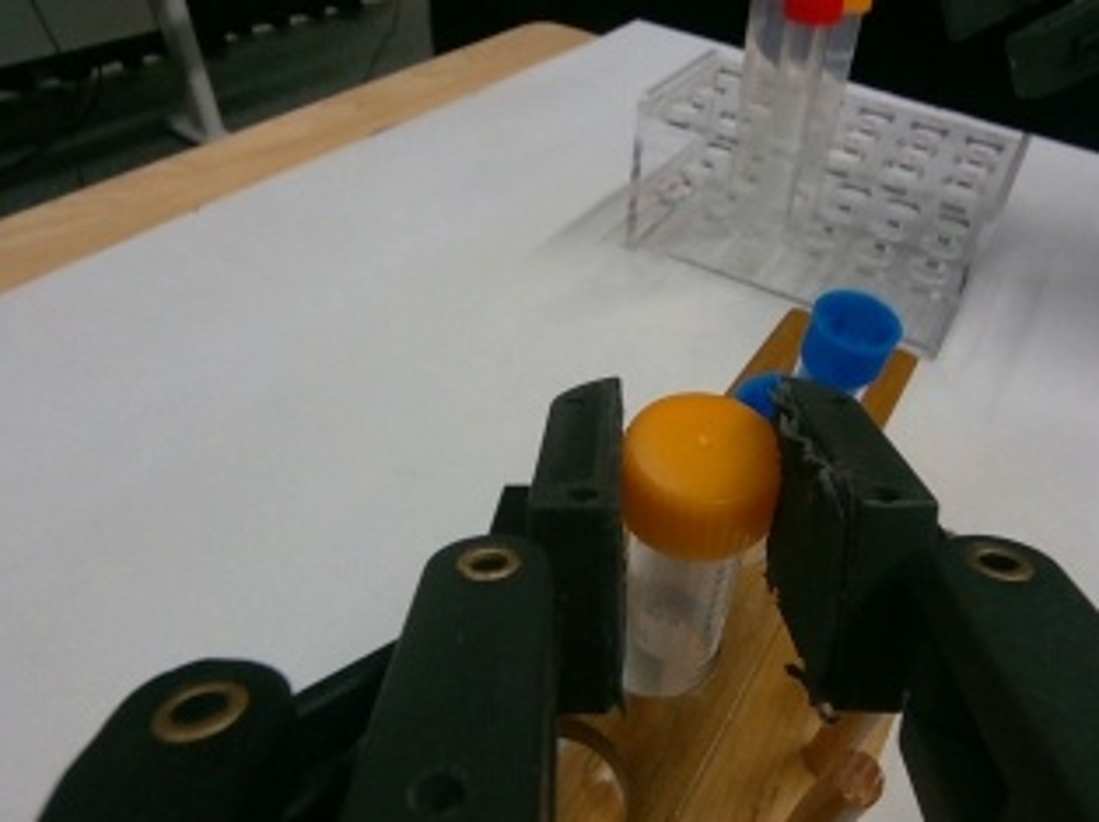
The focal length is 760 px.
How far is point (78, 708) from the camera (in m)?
0.197
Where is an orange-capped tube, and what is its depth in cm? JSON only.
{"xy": [701, 463], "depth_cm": 8.4}
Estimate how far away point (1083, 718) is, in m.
0.052
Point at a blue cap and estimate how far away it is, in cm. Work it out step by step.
Location: (855, 330)
Edges: (810, 328), (891, 352)
Apparent size = √((891 − 810)² + (352 − 328)²) = 84 px
True size ≈ 1.5 cm
Distance = focal length × true size / apparent size = 760 × 1.5 / 84 = 13.6 cm
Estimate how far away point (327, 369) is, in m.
0.296
